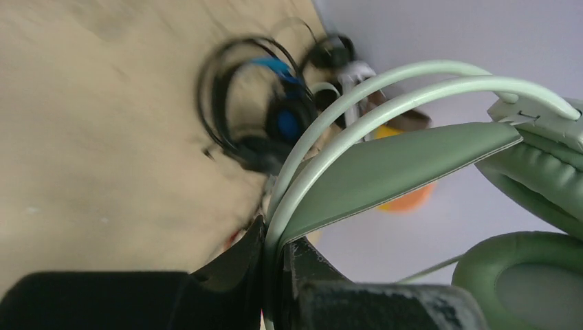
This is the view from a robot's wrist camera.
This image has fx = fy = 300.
Pixel (x=482, y=207) is less than 41 cm from camera, true?
No
What's the depth of pixel (x=262, y=137) in this frame? Round it.
Roughly 45 cm
Taking 10 cm as the threshold, is pixel (x=3, y=110) beyond it from the camera?
Yes
